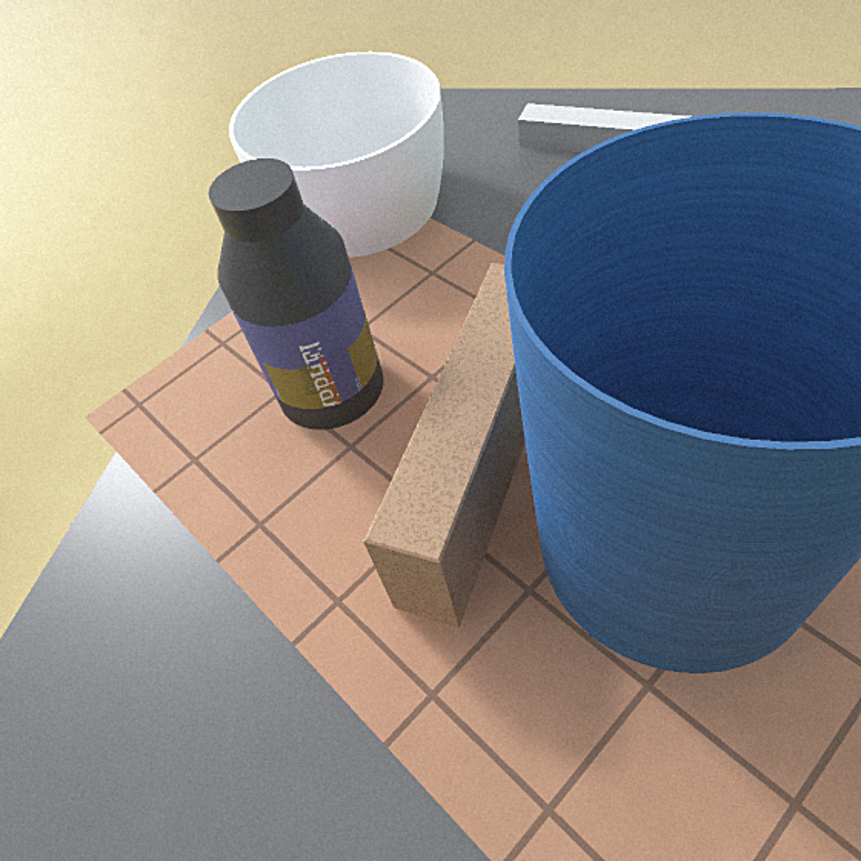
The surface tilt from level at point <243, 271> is 61 deg.
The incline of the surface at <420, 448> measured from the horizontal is 0 deg.
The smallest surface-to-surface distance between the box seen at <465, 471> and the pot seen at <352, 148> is 8.9 centimeters.
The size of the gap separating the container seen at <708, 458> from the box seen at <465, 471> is 1.4 centimeters.
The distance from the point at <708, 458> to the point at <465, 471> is 10.6 centimeters.
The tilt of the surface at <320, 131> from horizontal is 79 deg.
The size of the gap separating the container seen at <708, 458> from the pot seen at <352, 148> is 15.6 centimeters.
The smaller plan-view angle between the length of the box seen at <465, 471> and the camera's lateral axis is 70 deg.
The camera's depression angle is 52 deg.
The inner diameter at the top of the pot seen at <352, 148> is 10.5 centimeters.
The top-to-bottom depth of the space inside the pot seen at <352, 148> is 5.8 centimeters.
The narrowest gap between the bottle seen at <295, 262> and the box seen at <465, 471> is 4.5 centimeters.
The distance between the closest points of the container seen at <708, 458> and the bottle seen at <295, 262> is 8.8 centimeters.
